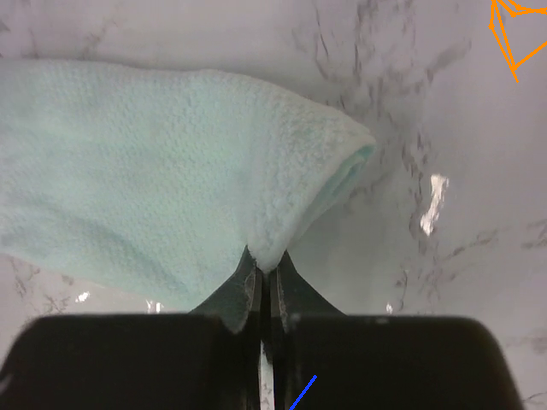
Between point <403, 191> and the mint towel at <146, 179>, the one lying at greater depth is the mint towel at <146, 179>.
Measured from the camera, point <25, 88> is 19.9 cm away.
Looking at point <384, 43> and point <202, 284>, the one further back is point <202, 284>.
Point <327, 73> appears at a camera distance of 15.4 cm.
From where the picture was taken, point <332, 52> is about 15.1 cm away.
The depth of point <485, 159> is 13.9 cm.
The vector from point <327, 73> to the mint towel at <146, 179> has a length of 11.2 cm.
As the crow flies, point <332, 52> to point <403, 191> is 7.1 cm.
